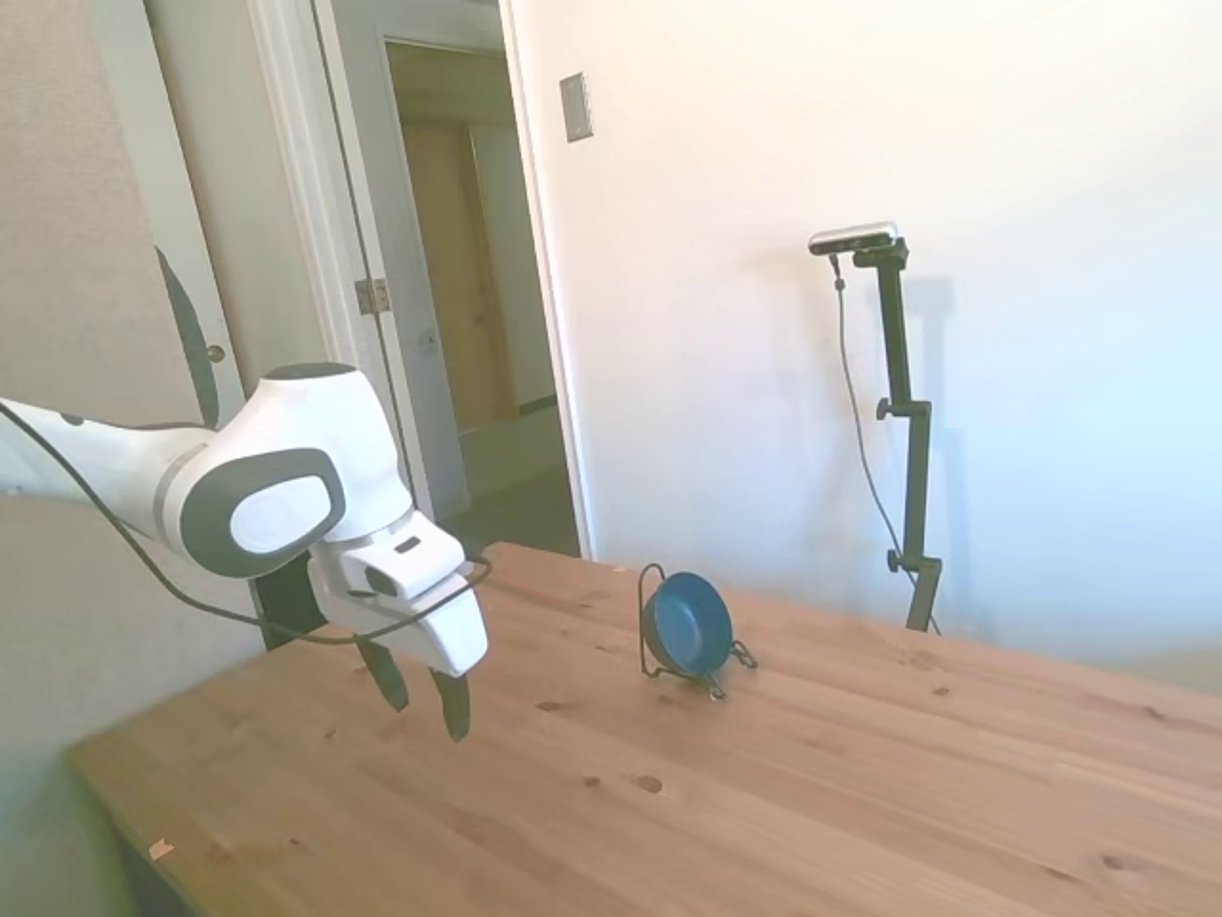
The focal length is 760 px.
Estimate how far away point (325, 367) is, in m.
0.564
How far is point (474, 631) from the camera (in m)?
0.607
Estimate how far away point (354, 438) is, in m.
0.568
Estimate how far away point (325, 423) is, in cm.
55.3
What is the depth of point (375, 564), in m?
0.583
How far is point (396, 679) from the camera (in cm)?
72.4
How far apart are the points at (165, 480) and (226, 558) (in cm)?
7.4
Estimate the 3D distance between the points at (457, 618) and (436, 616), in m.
0.019
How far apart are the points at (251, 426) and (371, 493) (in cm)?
10.1
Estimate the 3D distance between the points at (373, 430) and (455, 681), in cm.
23.0
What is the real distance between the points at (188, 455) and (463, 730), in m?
0.332
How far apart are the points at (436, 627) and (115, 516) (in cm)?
25.0
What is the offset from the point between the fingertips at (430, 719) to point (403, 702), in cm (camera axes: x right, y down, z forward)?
-3.2, -0.9, 2.4
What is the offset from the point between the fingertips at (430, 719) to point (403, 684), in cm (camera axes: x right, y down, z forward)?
-3.1, -2.6, 2.2
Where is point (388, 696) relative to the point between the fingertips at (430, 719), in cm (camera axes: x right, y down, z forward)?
-4.2, -1.9, 0.9
